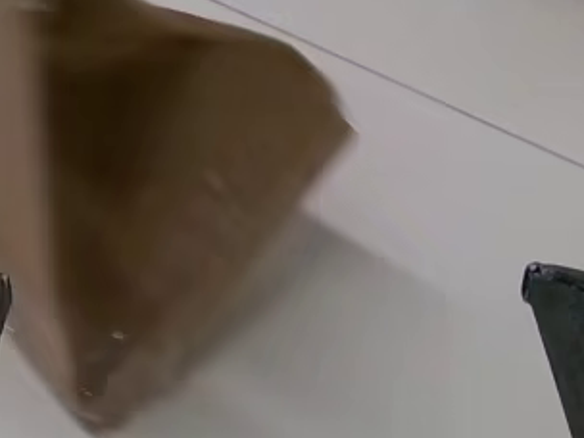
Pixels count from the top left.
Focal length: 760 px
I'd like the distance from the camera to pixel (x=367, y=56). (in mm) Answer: Around 345 millimetres.
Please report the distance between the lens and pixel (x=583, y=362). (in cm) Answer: Looks like 9.5 centimetres.
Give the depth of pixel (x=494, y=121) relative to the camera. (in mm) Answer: I'd say 314 millimetres.
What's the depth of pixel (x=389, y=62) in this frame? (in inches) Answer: 13.5 inches or so.
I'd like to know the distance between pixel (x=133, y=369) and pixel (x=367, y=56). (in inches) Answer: Close to 7.9 inches.
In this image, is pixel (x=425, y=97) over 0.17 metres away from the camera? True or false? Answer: True.
